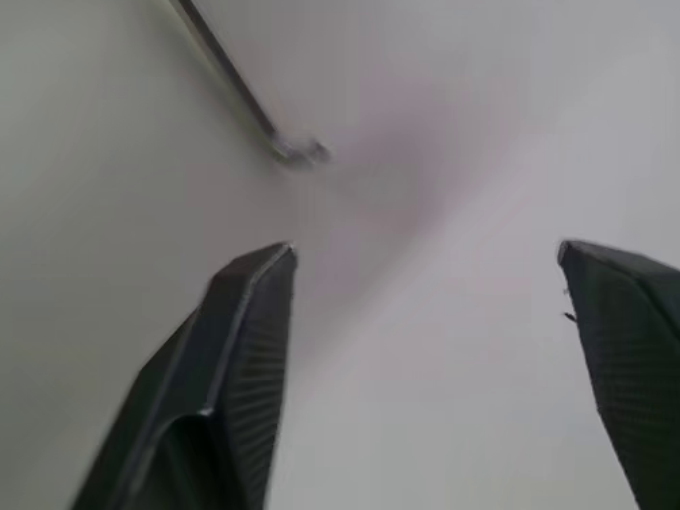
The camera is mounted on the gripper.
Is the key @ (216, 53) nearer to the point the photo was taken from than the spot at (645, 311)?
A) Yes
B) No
B) No
